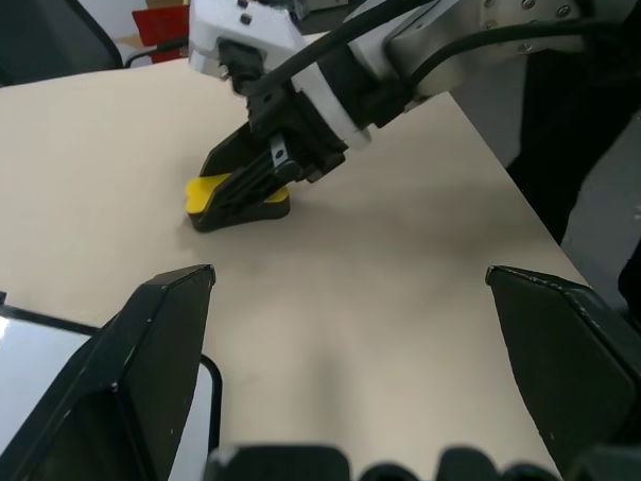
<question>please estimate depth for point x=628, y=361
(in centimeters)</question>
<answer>6.0</answer>
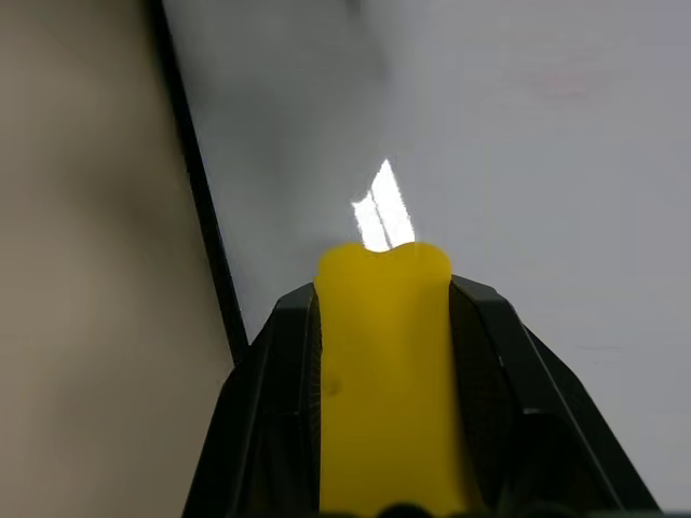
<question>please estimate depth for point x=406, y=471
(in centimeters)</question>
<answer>7.4</answer>
